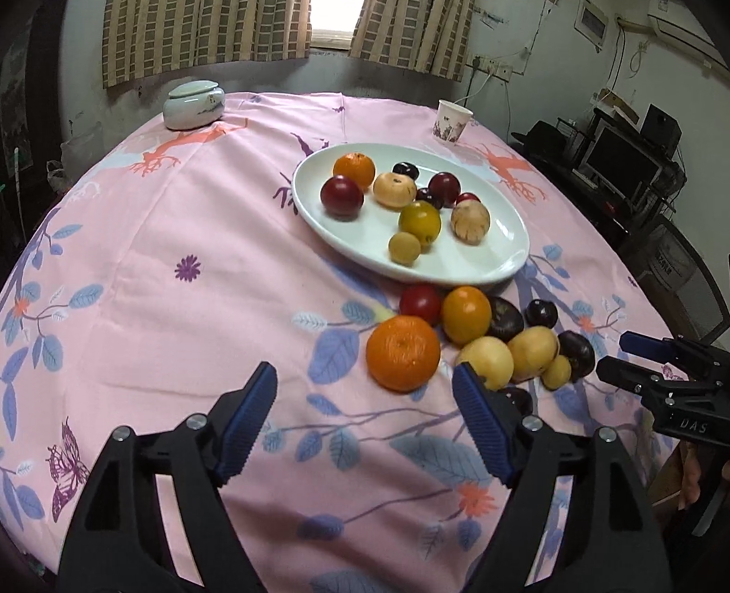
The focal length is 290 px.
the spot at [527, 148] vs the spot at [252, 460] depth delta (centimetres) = 95.2
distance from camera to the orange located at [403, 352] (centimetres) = 15.8
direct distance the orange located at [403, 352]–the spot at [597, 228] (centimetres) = 111.0
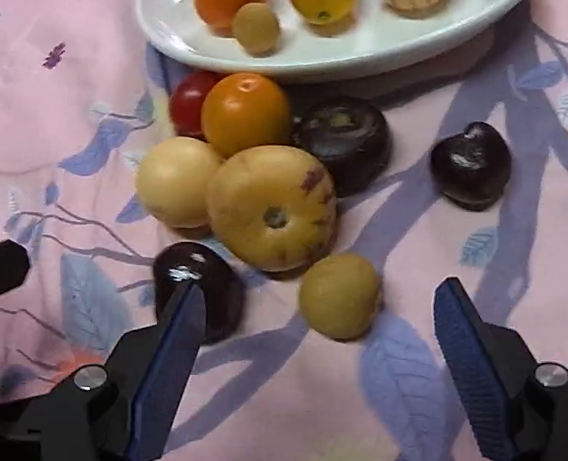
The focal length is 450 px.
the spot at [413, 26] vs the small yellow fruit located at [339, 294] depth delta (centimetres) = 7.0
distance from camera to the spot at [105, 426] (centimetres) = 7.2
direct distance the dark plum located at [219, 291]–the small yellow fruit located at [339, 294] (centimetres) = 4.1
